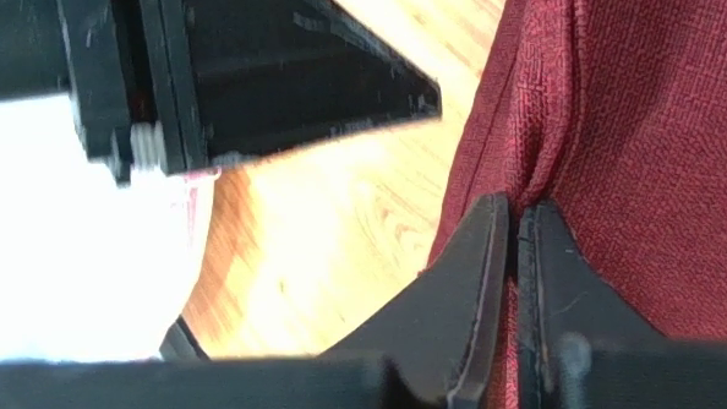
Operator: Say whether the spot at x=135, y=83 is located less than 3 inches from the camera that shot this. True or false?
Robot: false
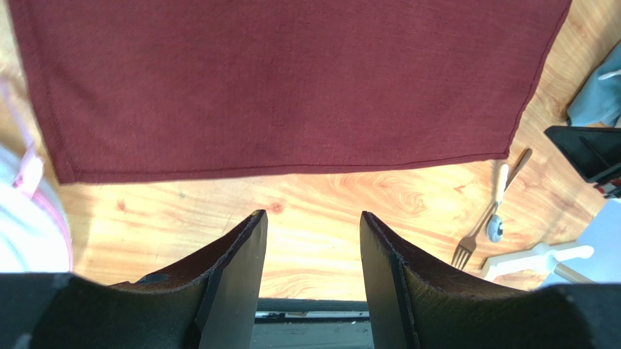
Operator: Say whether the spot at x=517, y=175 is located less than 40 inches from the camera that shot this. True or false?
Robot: true
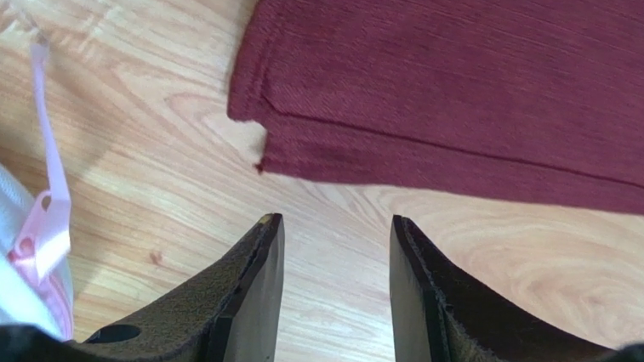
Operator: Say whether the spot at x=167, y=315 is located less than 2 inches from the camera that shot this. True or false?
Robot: false
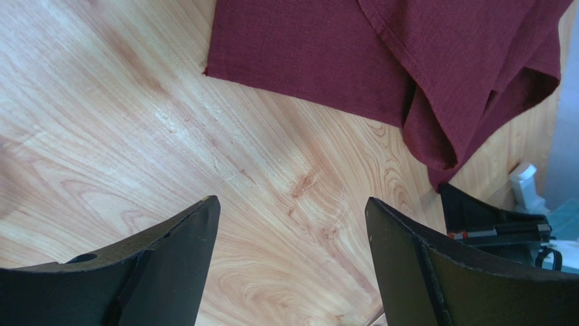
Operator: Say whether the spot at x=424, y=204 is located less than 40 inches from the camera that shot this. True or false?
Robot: true
